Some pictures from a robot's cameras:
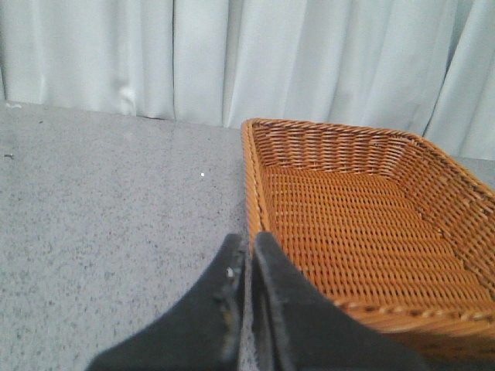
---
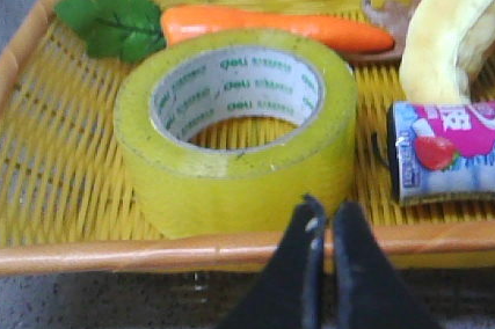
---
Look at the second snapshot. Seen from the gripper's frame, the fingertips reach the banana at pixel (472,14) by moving 8.1 centimetres to the right, 0.1 centimetres up and 20.1 centimetres forward.
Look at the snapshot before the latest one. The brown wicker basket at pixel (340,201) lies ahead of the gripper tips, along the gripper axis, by 28.7 centimetres.
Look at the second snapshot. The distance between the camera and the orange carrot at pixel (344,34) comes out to 34.3 centimetres.
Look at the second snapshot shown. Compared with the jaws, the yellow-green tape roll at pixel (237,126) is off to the left.
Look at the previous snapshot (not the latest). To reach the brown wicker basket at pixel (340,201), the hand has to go right.
